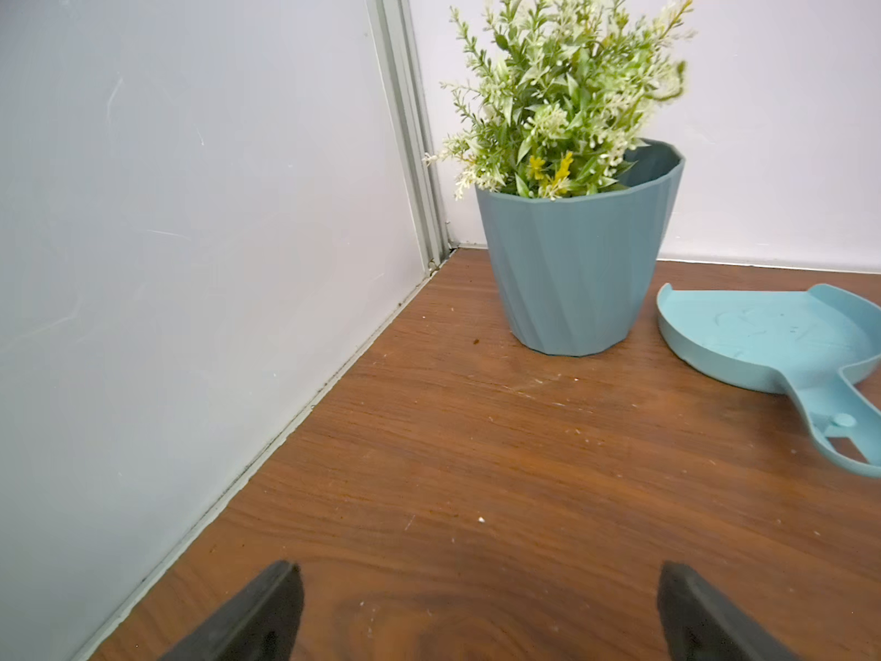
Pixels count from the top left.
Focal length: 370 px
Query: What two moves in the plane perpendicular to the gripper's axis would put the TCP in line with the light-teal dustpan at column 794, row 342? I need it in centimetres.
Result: right: 23.2 centimeters; down: 2.6 centimeters
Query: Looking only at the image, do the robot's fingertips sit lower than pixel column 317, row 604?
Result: no
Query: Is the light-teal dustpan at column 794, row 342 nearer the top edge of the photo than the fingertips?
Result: yes
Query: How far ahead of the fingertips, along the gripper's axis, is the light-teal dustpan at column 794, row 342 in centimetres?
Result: 17.9 centimeters
